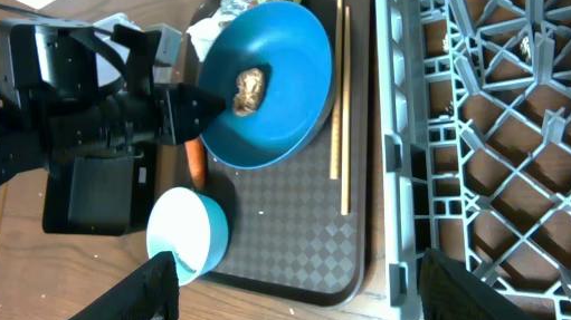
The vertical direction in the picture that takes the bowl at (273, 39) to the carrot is down.
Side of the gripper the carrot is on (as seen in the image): left
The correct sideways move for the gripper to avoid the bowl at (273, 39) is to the right.
